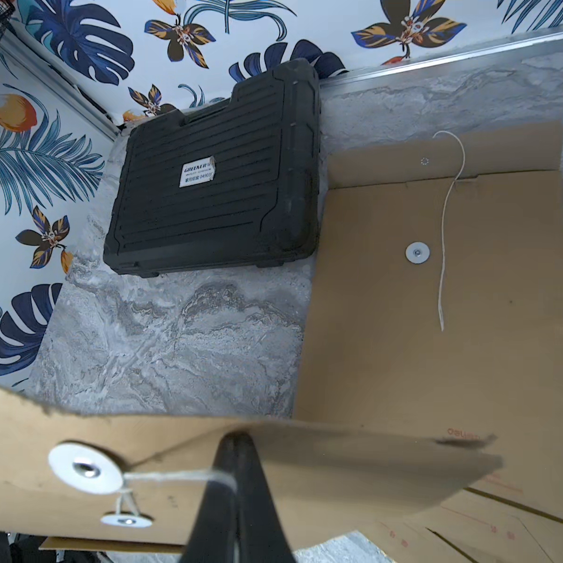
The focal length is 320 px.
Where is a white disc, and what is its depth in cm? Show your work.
Location: (82, 466)
Edges: (49, 453), (123, 484)
Apparent size = √((123 - 49)² + (484 - 453)²) = 80 px
Physical size ≈ 2.9 cm
Depth = focal length × physical size / apparent size = 320 × 2.9 / 80 = 11.6 cm
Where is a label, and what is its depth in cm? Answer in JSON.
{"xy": [198, 171], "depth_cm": 48.7}
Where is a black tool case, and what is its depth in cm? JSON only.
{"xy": [241, 217], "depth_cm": 41.9}
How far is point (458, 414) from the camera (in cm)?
30.6
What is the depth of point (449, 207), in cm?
36.7
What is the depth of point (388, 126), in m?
0.441
